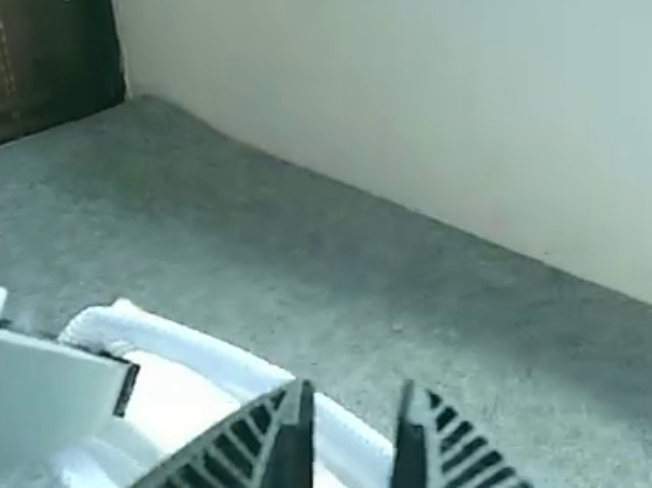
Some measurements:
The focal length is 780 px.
Could you estimate how much farther pixel (294,51) is from the camera than pixel (498,19)? (in cm)
12.8 centimetres

Say the depth of pixel (153,109). (in cm)
74.0 centimetres

Depth of pixel (282,25) from the viewer? (in cm)
58.7 centimetres

